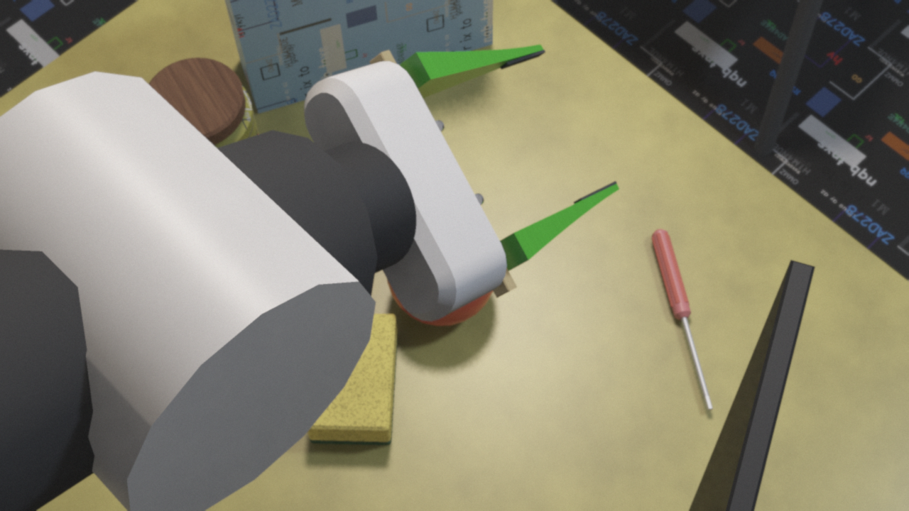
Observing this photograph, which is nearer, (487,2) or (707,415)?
(707,415)

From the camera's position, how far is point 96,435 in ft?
1.362

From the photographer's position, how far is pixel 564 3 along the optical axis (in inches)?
87.71

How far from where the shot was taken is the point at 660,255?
1020mm

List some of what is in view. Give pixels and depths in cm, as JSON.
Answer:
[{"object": "screwdriver", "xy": [677, 297], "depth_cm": 100.1}]

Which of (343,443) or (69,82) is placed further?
(343,443)

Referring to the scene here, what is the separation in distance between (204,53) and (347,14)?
0.513 ft

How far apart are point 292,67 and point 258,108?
0.051 metres

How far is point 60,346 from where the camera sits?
40.8 cm

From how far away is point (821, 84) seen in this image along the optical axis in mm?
2145

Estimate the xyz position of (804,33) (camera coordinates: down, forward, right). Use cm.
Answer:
(-29.0, 182.6, 45.7)

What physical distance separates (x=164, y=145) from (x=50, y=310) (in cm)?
6.6

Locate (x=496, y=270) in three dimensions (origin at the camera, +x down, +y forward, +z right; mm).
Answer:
(6, 559, 17)

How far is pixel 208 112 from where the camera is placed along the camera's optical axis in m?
0.922

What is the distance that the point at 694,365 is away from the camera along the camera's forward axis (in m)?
0.982

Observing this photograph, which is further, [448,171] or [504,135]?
[504,135]

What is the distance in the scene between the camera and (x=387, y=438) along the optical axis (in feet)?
3.126

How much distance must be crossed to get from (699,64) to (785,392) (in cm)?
126.0
